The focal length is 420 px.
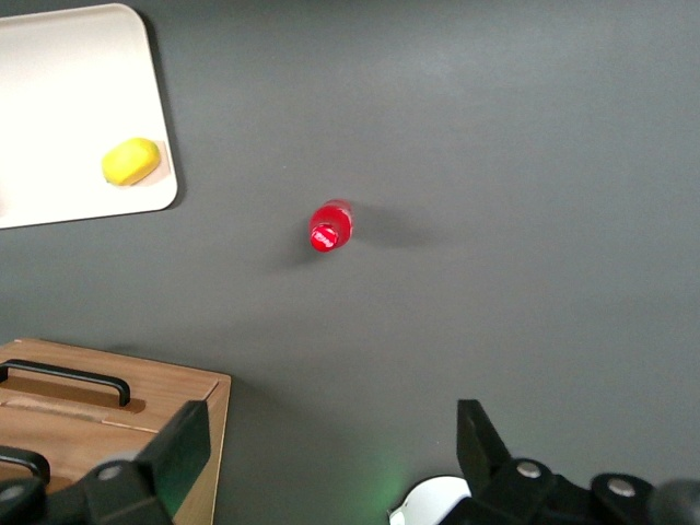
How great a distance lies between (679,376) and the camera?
2.149 feet

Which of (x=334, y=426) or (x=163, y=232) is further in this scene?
(x=334, y=426)

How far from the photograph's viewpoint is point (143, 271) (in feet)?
2.018

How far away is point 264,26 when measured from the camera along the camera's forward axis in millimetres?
541

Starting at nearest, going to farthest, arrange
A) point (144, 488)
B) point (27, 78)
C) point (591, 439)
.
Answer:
point (144, 488) < point (27, 78) < point (591, 439)

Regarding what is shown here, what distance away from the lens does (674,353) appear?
64.6 cm

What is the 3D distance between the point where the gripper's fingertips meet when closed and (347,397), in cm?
53.0

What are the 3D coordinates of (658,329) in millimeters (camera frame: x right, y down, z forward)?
(464, 102, 637)

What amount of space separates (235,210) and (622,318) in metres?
0.597

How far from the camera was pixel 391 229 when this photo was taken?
0.603 meters

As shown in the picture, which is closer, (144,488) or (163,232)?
(144,488)

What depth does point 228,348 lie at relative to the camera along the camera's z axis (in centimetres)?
64.2

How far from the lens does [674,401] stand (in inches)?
26.17

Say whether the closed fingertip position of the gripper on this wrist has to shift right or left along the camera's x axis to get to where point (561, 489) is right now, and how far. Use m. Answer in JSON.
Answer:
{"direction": "right", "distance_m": 0.055}

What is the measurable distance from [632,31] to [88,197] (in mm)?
768

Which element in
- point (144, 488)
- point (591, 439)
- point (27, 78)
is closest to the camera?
point (144, 488)

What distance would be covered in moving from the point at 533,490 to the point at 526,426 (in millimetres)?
670

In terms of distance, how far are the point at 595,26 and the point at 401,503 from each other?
76.9 centimetres

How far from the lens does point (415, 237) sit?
60.6 cm

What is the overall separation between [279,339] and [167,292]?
7.04 inches

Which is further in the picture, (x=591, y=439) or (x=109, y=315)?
(x=591, y=439)

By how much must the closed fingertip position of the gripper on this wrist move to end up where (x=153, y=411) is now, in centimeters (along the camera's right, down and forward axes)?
(-23.8, 13.0, 36.0)

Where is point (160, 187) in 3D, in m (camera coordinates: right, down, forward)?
(-0.271, -0.105, 0.584)

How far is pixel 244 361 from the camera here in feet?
2.123

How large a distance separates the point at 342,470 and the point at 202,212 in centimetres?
46.8

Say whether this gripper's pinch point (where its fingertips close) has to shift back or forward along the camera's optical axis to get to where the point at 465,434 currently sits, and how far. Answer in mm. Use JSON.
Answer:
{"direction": "back", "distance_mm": 32}

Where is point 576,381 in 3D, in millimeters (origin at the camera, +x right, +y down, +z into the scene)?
(348, 185, 657)
